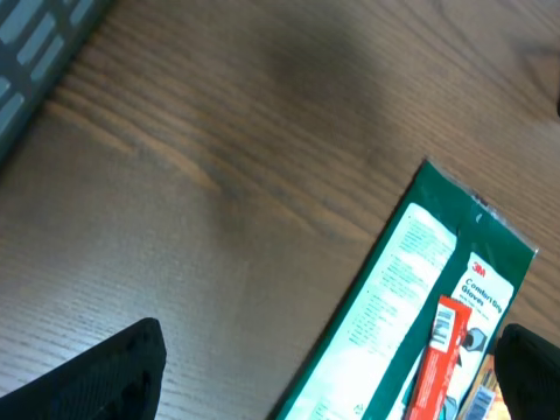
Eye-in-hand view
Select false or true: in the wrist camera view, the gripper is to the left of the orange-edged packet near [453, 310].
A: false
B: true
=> B
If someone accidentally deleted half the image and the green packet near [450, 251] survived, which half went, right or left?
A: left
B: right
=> A
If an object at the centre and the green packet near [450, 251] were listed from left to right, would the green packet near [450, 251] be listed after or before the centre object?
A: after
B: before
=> A
